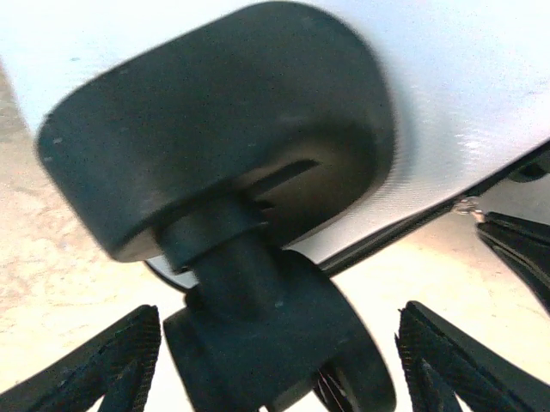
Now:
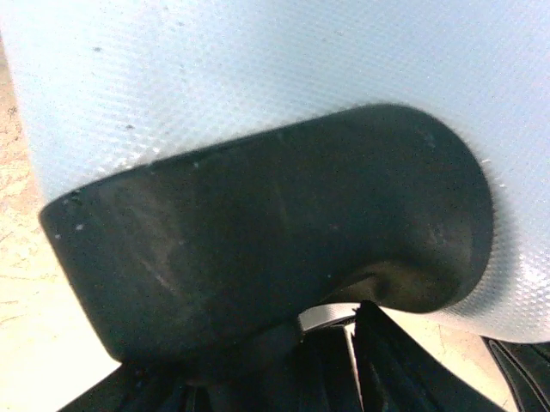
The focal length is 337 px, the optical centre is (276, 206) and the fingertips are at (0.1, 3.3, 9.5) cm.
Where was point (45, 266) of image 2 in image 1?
[105, 290]
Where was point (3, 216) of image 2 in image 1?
[63, 253]
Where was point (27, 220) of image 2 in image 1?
[83, 252]
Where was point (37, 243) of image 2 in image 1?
[95, 271]
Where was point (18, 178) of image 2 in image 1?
[69, 219]
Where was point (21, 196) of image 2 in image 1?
[75, 232]
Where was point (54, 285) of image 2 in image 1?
[116, 304]
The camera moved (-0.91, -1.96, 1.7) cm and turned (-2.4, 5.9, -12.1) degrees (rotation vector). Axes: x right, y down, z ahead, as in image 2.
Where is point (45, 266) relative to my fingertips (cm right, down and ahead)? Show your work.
In image 1: (105, 290)
Lens distortion: small
Without the rotation = (105, 290) rotated by (2.4, -5.9, 12.1) degrees = (47, 237)
Shift in y = 237 - 266 = -29 px
Pixels from centre = 237 - 206 = 31 px
Depth = (focal length * move down - pixels from centre * move ahead) / shift = (337 * (-1.96) - 31 * 1.7) / (-29) = (-660.52 - 52.7) / (-29) = -713.22 / (-29) = 24.6 cm
Right of the camera ≈ -17.2 cm
Down from the camera ≈ 4.5 cm
From the fingertips = (right, down, depth) - fingertips = (-17.2, 4.5, 24.6) - (0.1, 3.3, 9.5) = (-17.3, 1.2, 15.1) cm
Is that point where the fingertips would close? no
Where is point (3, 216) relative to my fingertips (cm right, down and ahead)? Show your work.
In image 1: (63, 253)
Lens distortion: small
Without the rotation = (63, 253) rotated by (2.4, -5.9, 12.1) degrees = (7, 189)
Shift in y = 189 - 216 = -27 px
Pixels from centre = 189 - 206 = -17 px
Depth = (focal length * move down - pixels from centre * move ahead) / shift = (337 * (-1.96) - (-17) * 1.7) / (-27) = (-660.52 - (-28.9)) / (-27) = -631.62 / (-27) = 23.4 cm
Right of the camera ≈ -19.3 cm
Down from the camera ≈ 0.7 cm
From the fingertips = (right, down, depth) - fingertips = (-19.3, 0.7, 23.4) - (0.1, 3.3, 9.5) = (-19.4, -2.6, 13.9) cm
Is that point where the fingertips would close? no
